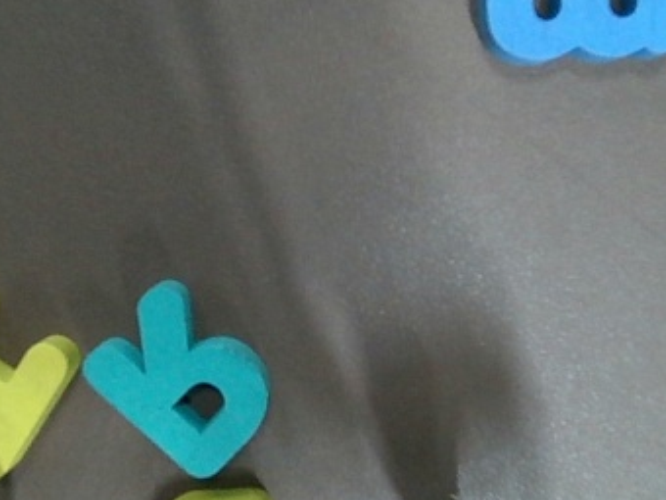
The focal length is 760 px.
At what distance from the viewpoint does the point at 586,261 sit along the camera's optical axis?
155 mm

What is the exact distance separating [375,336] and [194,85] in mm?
62

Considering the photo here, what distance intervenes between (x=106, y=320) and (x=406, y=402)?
0.06 metres

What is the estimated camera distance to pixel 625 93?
152mm

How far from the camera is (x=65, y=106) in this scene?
0.481ft

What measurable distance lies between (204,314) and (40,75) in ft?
0.19

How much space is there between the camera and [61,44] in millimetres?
145

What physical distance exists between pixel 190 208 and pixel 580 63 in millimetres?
82

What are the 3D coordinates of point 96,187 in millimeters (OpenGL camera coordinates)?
(-47, 13, -149)

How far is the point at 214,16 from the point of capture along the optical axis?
0.479ft

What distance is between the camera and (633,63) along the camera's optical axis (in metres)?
0.15

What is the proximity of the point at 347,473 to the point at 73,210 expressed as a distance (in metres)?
0.08

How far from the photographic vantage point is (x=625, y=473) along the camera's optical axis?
0.16m

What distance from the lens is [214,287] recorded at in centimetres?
15.2

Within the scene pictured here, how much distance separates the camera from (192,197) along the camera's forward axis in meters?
0.15

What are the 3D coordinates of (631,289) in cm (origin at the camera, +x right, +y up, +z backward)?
(6.0, -0.8, -15.6)

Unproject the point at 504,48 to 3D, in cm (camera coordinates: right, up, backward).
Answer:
(3.2, 3.8, -14.3)

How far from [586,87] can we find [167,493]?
11.8 cm
